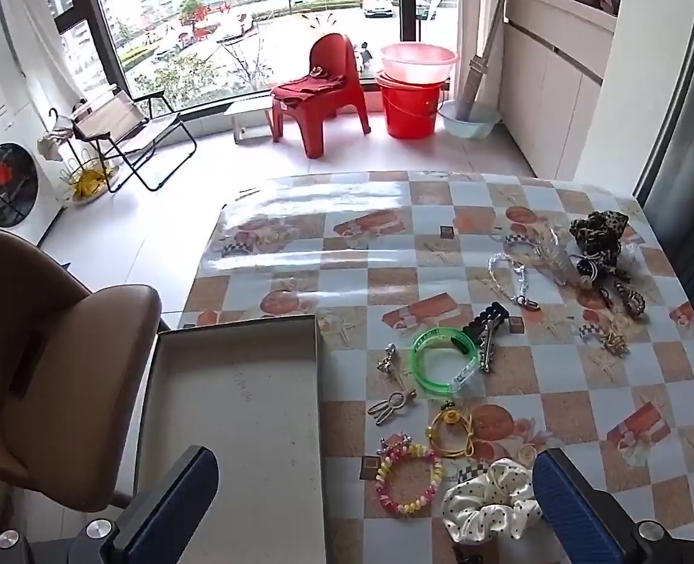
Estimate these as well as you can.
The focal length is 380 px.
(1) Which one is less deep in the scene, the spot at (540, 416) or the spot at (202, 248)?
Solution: the spot at (540, 416)
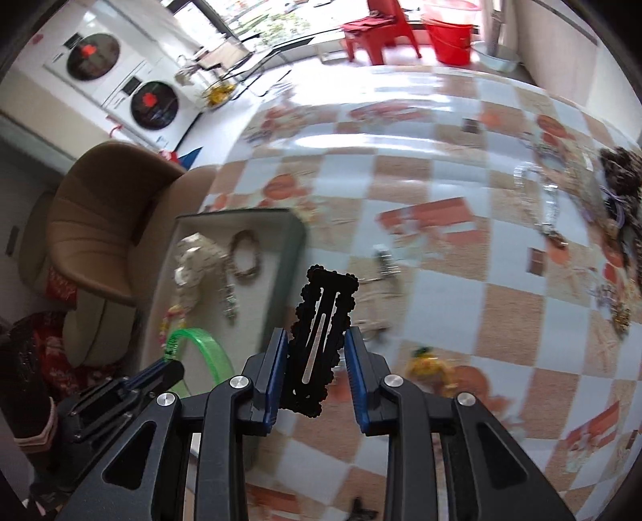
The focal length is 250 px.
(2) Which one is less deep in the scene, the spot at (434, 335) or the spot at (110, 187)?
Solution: the spot at (434, 335)
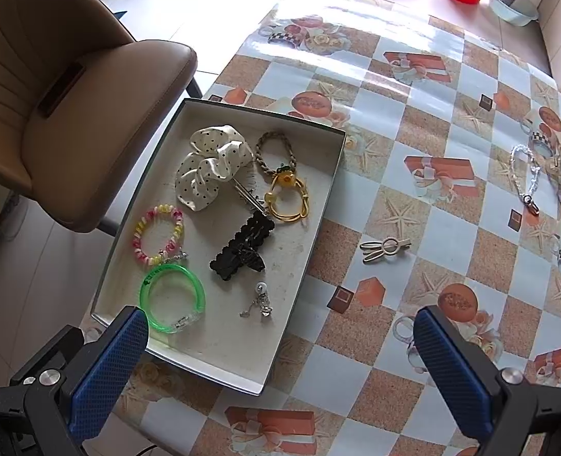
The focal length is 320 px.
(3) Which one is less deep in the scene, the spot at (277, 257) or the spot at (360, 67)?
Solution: the spot at (277, 257)
